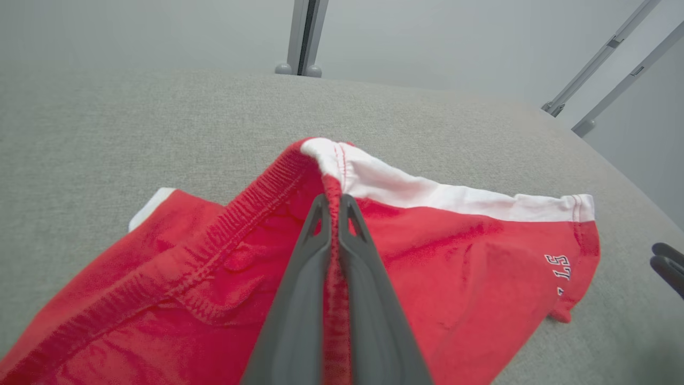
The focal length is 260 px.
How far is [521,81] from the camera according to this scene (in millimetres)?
871

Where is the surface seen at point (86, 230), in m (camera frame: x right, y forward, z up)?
(-0.153, 0.150, -0.028)

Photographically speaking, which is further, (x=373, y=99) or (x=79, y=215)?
(x=373, y=99)

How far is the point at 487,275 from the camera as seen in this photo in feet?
0.591

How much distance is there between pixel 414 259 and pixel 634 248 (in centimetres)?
31.2

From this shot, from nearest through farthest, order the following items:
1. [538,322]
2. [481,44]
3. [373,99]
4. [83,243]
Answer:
[83,243] < [538,322] < [373,99] < [481,44]

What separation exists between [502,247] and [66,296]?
0.261 m

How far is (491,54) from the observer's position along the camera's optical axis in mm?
758

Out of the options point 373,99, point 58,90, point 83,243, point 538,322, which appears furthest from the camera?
point 373,99

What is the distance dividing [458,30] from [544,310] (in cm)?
71.4

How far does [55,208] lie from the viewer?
0.153 m

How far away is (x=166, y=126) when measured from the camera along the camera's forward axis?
0.221m

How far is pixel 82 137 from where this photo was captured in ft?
0.635

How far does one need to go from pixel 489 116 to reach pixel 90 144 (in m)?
0.490

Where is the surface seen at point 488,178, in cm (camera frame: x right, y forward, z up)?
(16.0, 28.6, 0.6)

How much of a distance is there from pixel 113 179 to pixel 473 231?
264 mm

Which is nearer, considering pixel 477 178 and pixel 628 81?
pixel 477 178

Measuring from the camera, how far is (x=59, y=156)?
6.95 inches

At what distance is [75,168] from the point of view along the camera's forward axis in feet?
0.571

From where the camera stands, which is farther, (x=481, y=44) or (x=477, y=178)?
(x=481, y=44)

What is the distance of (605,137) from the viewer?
950mm

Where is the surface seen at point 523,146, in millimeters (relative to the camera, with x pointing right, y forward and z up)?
(258, 369, 54)

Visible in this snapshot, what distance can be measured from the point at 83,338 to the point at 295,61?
61.9 cm
